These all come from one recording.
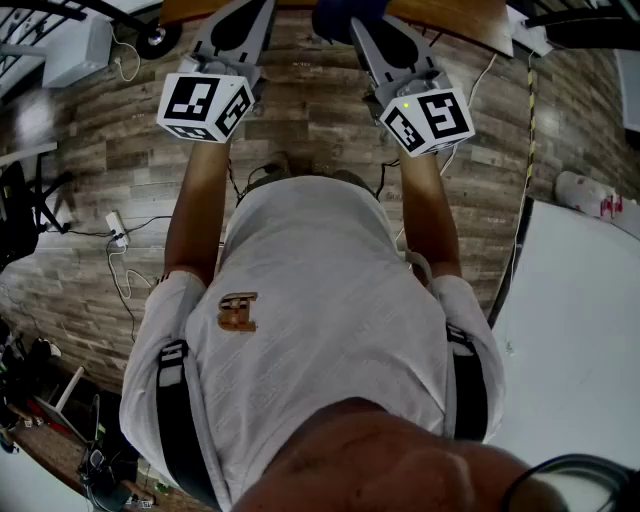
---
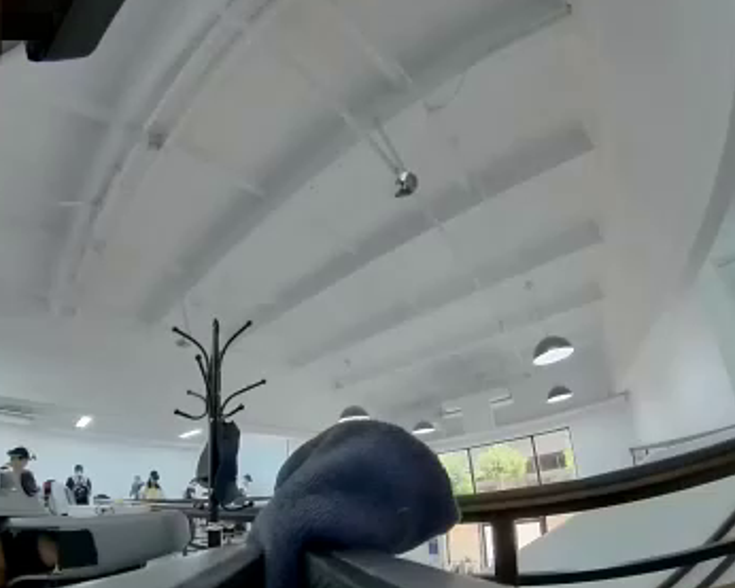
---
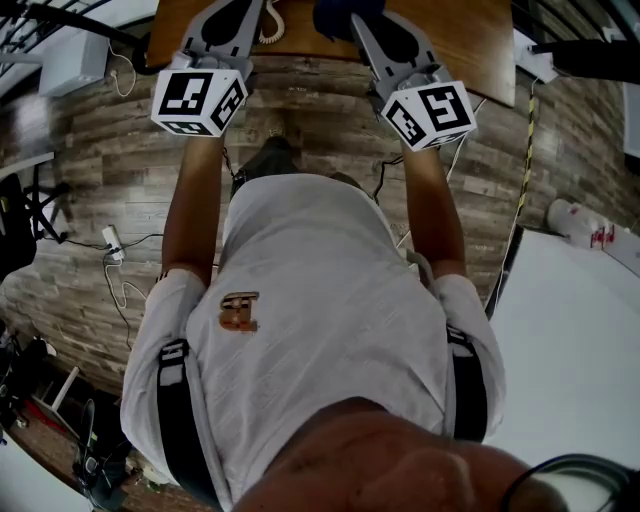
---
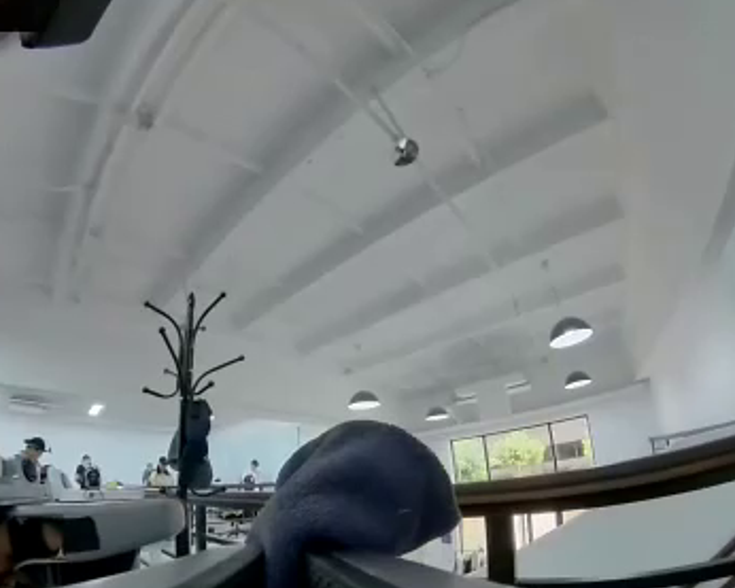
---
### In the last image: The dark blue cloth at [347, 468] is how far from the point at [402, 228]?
4.9 meters

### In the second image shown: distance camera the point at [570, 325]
6.6 meters

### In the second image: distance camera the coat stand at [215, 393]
1.3 meters

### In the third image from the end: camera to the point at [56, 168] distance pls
2.4 meters

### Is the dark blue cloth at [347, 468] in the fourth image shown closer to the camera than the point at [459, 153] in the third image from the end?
Yes

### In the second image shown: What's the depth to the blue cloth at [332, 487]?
0.1 meters

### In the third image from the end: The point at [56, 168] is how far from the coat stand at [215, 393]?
3.3 meters

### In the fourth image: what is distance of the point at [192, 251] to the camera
4.3 meters

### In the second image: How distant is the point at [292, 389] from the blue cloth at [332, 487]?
7.1 meters

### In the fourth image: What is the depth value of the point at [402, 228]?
4.8 meters

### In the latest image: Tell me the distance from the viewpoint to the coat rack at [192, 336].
1.4 meters

